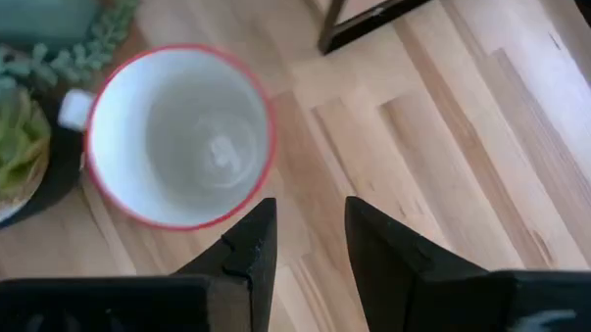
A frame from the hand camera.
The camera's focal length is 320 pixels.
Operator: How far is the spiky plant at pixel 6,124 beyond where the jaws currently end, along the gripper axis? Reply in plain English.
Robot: Looks like 72 millimeters.
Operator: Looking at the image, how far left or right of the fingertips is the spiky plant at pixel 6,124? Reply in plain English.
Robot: Around 163 millimeters to the left.
